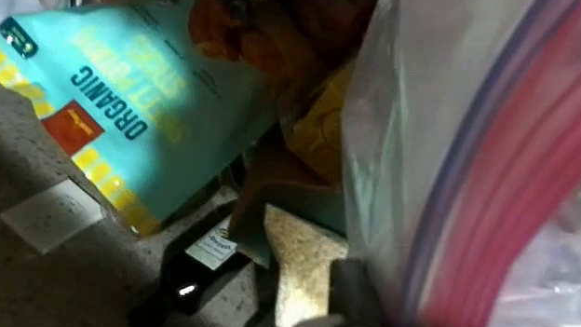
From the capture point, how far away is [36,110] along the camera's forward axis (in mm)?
594

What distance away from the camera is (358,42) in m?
0.69

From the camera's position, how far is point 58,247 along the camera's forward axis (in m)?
0.74

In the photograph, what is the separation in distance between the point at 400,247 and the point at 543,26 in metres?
0.05

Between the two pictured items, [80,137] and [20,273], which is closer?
[80,137]

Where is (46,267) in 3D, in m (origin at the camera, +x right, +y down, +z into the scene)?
(-0.267, 0.113, 0.719)

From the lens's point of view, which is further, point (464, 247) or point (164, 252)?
point (164, 252)

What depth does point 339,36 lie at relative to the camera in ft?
2.24

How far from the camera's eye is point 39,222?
2.489ft

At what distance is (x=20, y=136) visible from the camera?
0.84 meters

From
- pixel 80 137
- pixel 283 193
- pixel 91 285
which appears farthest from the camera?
pixel 91 285

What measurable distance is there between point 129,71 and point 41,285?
0.838 ft

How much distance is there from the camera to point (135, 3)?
2.158ft

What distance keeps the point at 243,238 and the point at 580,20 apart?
1.461 ft

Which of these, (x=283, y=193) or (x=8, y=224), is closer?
(x=283, y=193)

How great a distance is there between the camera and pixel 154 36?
2.094 feet

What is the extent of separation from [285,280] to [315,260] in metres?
0.03

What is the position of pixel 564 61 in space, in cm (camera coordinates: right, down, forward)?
(4.5, -1.7, 11.9)

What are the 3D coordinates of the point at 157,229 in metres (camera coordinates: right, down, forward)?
(-0.116, 0.058, 0.587)

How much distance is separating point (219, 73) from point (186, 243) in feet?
0.75

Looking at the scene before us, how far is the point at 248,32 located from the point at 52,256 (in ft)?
1.06

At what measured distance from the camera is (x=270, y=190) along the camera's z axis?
0.52 metres

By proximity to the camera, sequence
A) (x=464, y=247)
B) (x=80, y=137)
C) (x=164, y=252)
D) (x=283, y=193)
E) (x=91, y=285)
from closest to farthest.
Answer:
(x=464, y=247), (x=283, y=193), (x=80, y=137), (x=91, y=285), (x=164, y=252)
